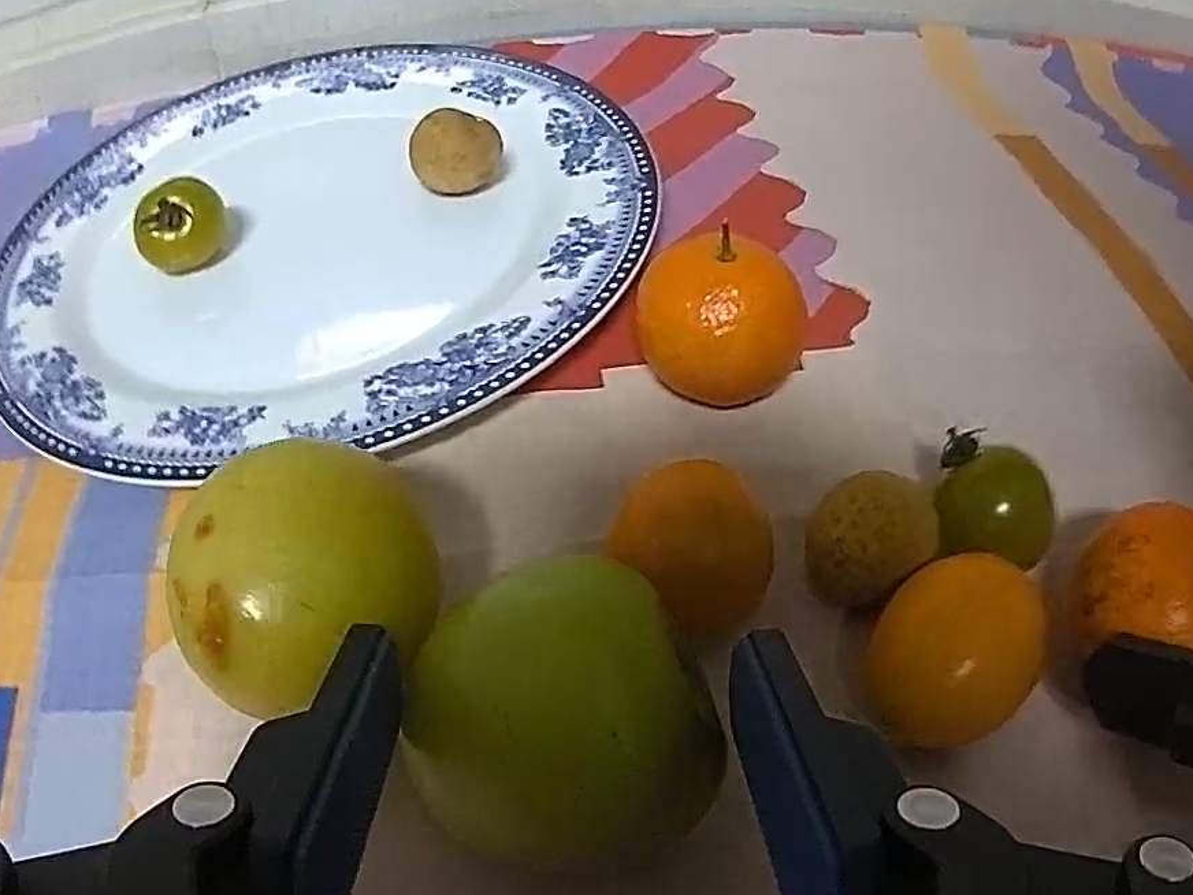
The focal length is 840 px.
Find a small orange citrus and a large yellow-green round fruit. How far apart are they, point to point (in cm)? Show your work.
Small orange citrus: pixel (691, 546), depth ≈ 14.5 cm
Large yellow-green round fruit: pixel (298, 575), depth ≈ 12.0 cm
Gap in the image plane ≈ 6.2 cm
Depth gap = 14.5 − 12.0 = 2.5 cm
Straight-line distance = √(gap in the image plane² + depth gap²) = √(6.2² + 2.5²) = 6.7 cm
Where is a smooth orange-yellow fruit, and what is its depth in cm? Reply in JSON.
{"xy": [955, 650], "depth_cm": 12.6}
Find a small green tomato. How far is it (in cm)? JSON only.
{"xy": [178, 222], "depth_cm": 22.2}
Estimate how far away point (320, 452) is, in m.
0.136
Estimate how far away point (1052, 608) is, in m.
0.157
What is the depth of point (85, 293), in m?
0.232
